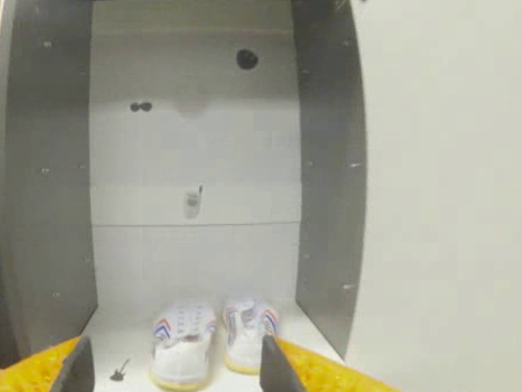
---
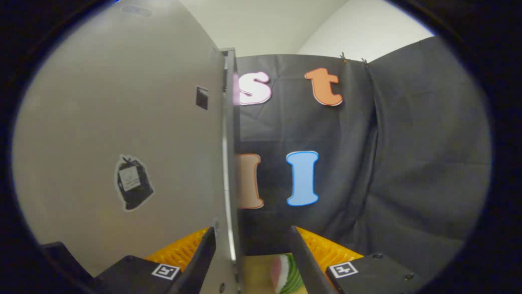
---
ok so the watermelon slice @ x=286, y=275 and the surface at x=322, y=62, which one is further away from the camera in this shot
The surface at x=322, y=62
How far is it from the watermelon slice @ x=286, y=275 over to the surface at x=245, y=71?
Approx. 1127 mm
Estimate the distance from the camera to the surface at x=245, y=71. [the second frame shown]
Approx. 846 mm
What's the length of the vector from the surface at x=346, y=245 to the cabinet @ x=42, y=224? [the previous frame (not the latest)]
Approx. 349 mm
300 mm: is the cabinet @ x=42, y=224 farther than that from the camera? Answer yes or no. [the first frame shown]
Yes
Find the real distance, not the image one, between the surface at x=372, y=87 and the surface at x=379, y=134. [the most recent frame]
Approx. 336 mm
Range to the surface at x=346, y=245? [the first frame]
Approx. 440 mm
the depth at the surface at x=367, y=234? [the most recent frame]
Approx. 674 mm
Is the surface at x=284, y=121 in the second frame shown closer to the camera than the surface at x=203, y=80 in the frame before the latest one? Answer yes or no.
No
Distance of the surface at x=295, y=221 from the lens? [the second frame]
Approx. 750 mm
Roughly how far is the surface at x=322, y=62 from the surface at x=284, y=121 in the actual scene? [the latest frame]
Approx. 510 mm
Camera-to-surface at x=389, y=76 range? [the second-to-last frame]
Approx. 318 mm
